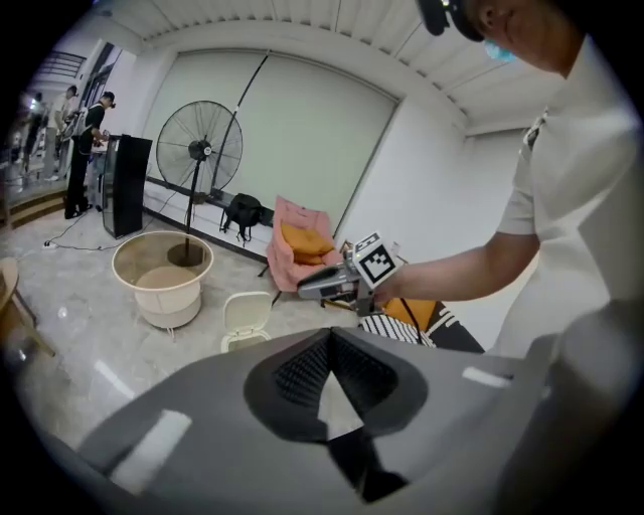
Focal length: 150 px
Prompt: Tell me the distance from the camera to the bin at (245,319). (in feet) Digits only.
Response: 1.8

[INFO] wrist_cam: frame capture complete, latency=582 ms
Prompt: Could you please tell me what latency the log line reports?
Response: The reported latency is 582 ms.

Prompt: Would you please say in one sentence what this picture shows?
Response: A person in a white short-sleeved top holds a gripper-like device with a black-and-white square marker in a bright room with a standing fan, a pink chair and a cream tub.

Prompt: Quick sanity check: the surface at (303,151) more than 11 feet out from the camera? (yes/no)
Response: No

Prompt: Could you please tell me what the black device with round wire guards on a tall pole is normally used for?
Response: Blowing air to cool people

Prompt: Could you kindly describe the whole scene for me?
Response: This is a wide, fisheye-like view of a bright room with a shiny grey floor, white walls and pale green blinds. A person on the right holds a device bearing a square marker, while a standing fan, a cream tub, a small lidded white bin and a pink chair with an orange cushion are further back. Other people are standing in the background on the left, near a tall black cabinet-like object.

